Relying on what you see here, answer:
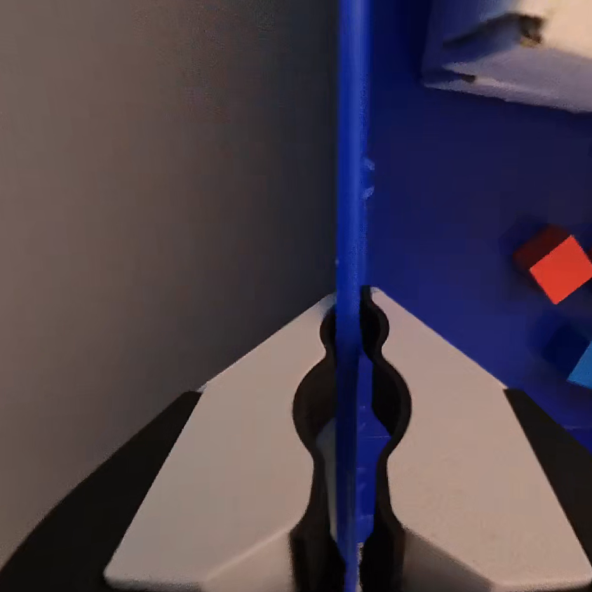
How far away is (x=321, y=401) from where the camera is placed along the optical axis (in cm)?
10.3

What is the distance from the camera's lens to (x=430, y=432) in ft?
0.269

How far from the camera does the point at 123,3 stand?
187 mm

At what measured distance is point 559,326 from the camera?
21.7 centimetres

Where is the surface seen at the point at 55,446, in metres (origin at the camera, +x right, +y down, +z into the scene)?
(-0.108, 0.072, 0.246)

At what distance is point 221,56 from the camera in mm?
191

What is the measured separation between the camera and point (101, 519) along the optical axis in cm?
7.4

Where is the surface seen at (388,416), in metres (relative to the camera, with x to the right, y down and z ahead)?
(0.020, 0.026, 0.103)

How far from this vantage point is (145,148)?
20.2cm

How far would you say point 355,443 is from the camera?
0.426ft

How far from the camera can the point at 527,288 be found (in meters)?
0.211

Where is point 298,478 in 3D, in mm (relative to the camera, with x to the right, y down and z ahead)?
(1, 29, 76)
